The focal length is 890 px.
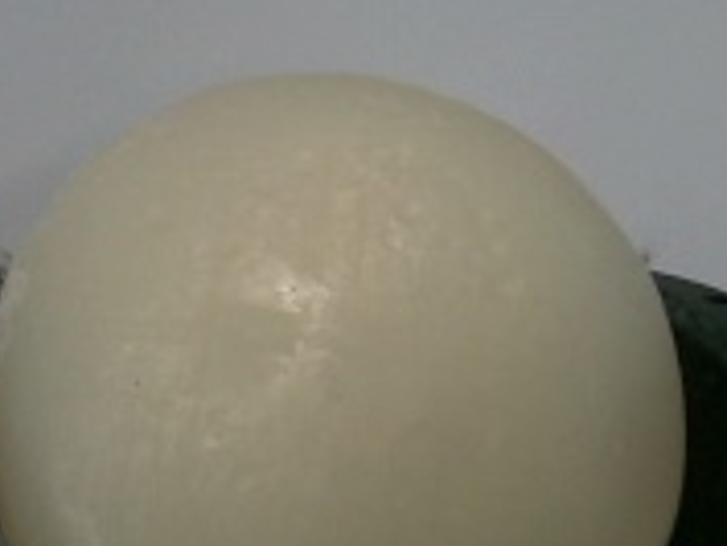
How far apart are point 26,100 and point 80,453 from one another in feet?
0.24

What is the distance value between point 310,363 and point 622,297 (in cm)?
2.8

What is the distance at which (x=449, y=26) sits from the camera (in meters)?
0.14

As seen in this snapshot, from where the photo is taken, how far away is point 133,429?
2.53 inches

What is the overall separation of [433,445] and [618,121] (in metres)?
0.09

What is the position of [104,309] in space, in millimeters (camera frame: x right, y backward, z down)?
(-20, -68, 3)

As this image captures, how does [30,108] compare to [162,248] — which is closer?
[162,248]

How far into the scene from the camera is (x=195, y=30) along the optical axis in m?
0.13

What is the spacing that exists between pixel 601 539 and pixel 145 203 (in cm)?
4.4

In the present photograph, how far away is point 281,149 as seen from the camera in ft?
0.25

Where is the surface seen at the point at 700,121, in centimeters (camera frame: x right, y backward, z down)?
(4.9, -14.2, -2.3)

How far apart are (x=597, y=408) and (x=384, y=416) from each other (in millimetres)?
17

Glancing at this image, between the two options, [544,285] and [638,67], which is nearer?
[544,285]

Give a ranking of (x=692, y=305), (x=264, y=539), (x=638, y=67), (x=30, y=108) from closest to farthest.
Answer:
(x=264, y=539), (x=692, y=305), (x=30, y=108), (x=638, y=67)

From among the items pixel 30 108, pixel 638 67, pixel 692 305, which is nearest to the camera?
pixel 692 305

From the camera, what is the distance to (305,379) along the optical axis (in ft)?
0.22

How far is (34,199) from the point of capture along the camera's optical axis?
0.12m

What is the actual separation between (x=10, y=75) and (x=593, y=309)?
0.09 meters

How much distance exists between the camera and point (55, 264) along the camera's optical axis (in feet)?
0.23

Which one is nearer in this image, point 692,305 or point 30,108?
point 692,305

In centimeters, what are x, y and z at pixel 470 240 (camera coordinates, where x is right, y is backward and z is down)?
(0.8, -7.4, -0.3)

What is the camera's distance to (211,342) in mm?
67

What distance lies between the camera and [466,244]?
73 mm
